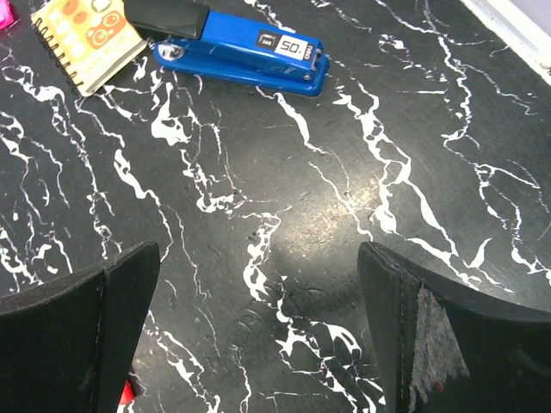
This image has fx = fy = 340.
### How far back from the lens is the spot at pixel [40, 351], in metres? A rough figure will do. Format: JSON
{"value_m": 0.07}

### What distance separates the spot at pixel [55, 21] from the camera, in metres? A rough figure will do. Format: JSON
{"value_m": 0.32}

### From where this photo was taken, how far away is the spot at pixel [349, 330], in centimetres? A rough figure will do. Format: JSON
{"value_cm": 24}

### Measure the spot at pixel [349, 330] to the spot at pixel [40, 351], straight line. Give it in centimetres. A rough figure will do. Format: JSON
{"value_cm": 20}

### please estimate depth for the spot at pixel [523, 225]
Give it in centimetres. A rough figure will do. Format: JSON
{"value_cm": 22}

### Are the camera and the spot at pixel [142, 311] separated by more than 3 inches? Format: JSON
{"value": true}

